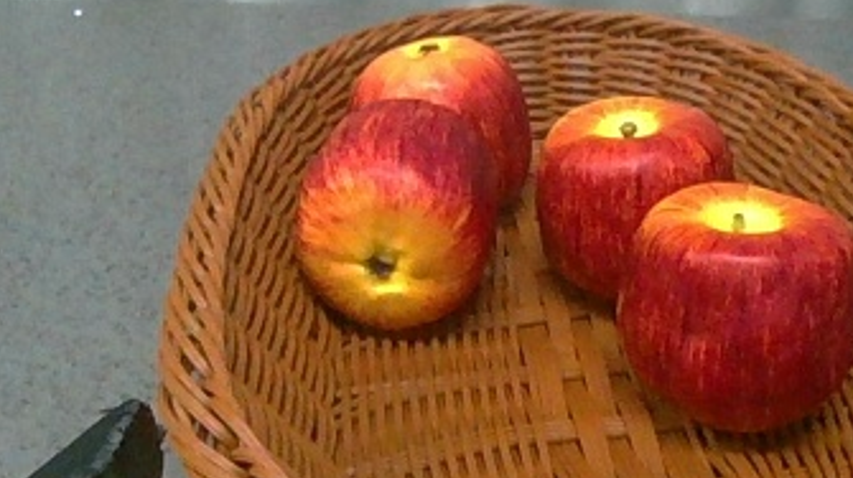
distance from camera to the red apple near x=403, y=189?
about 31.0 cm
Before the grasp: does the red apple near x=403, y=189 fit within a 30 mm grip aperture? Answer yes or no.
no
